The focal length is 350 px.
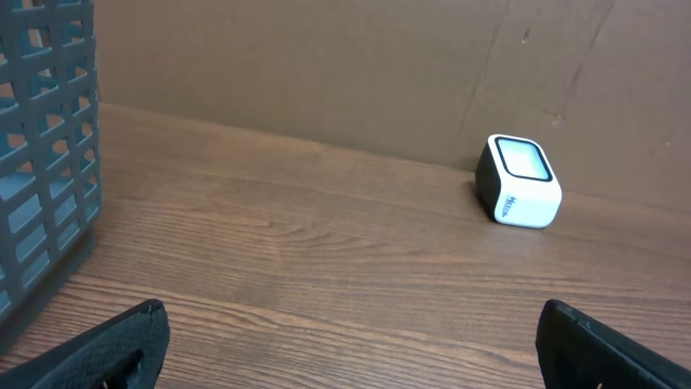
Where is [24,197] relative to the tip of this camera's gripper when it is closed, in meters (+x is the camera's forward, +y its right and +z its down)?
(0.110, -0.190, -0.033)

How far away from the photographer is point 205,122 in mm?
606

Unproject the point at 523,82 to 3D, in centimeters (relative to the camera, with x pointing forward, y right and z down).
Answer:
(54.7, 27.7, -17.8)

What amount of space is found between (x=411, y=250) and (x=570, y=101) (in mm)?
387

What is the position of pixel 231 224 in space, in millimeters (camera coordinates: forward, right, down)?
(384, -126, 31)

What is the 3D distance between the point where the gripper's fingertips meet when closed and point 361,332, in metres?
0.21

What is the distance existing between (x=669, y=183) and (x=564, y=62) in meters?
0.30

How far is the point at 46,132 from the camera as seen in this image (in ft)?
0.70

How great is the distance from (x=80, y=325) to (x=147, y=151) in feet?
0.96

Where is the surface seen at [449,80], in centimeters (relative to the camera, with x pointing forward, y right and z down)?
(55.6, 16.3, -18.4)

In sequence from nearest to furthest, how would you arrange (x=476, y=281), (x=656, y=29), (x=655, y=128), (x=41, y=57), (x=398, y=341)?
(x=41, y=57) → (x=398, y=341) → (x=476, y=281) → (x=656, y=29) → (x=655, y=128)

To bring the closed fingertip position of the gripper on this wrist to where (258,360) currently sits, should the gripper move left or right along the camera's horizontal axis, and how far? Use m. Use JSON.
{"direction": "left", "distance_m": 0.064}

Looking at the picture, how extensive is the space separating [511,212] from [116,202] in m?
0.48

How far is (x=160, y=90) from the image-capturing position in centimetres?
60.7

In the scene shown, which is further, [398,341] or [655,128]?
[655,128]

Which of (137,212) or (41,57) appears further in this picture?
(137,212)

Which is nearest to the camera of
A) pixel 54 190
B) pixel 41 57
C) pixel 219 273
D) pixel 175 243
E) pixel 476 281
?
pixel 41 57

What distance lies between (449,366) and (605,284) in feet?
0.84

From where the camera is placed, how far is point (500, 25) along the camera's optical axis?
1.678 ft

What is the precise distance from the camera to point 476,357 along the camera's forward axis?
291 millimetres

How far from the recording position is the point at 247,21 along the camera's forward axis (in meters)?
0.54

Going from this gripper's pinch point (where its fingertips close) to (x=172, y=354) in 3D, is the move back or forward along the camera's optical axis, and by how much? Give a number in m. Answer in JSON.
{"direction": "forward", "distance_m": 0.152}

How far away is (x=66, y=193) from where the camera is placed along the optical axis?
247 mm

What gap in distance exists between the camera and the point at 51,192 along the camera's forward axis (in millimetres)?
233

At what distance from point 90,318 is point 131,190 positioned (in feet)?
0.60

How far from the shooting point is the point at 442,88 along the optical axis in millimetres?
563

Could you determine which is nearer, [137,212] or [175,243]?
[175,243]
